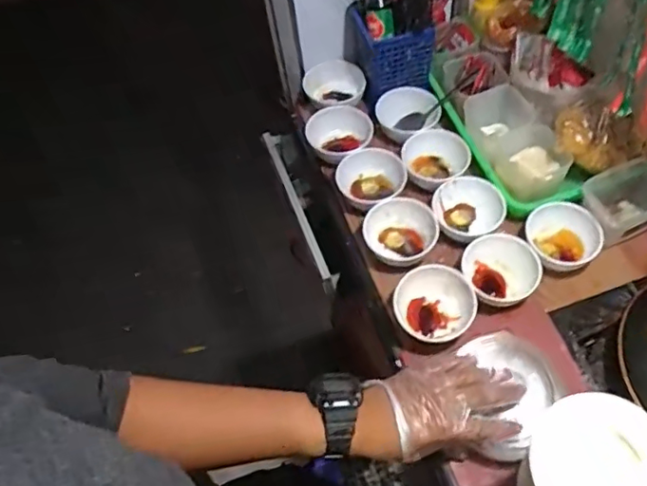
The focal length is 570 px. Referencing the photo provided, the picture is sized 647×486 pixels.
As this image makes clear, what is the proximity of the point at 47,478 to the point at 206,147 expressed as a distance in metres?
0.886

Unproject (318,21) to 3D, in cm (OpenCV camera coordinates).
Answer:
(-0.4, -34.2, 87.8)

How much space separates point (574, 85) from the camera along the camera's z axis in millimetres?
730

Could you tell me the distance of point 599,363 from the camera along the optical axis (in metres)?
0.652

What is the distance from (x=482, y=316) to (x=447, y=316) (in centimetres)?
4.9

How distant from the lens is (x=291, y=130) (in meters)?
0.987

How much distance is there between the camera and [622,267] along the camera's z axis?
724 mm

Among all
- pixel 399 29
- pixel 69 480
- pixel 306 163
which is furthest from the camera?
pixel 306 163

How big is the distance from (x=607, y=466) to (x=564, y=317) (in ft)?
0.965

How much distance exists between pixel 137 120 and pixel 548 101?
0.687 meters

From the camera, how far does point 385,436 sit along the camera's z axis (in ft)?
1.793

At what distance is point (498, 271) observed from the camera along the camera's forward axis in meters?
0.706

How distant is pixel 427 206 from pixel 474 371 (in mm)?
238

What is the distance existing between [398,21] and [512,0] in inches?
6.56

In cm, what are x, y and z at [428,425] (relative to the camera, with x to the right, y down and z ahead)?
(10.2, 17.7, 54.4)

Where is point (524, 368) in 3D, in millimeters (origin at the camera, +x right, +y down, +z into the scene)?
(226, 141, 612)

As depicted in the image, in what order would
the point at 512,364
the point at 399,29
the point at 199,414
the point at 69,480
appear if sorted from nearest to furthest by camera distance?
1. the point at 69,480
2. the point at 199,414
3. the point at 512,364
4. the point at 399,29

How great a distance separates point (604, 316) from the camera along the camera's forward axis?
0.662 metres

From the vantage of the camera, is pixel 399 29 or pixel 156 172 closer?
pixel 399 29

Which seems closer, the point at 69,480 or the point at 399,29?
the point at 69,480

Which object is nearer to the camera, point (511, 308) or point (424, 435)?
point (424, 435)

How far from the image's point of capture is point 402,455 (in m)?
0.551

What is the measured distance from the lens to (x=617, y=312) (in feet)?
2.164
